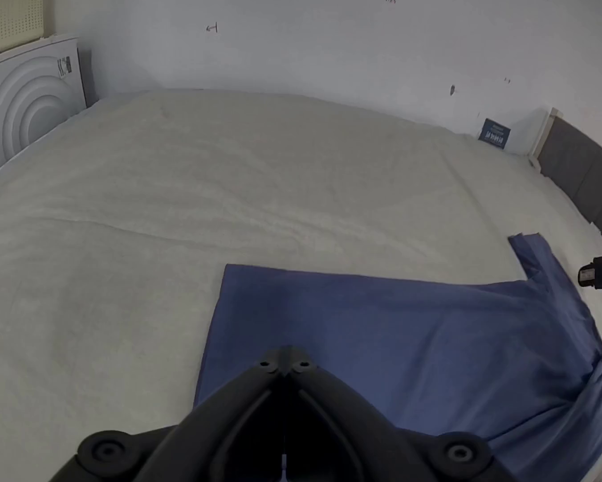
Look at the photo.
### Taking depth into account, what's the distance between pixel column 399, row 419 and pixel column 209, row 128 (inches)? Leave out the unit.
22.9

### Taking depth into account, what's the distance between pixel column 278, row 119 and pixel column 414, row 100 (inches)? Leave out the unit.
25.5

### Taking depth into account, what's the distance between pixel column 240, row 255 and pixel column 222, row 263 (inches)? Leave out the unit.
0.8

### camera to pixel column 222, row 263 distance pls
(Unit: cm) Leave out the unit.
25.2

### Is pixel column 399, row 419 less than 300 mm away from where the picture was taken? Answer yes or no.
yes

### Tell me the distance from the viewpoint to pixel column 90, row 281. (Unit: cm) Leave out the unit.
20.4

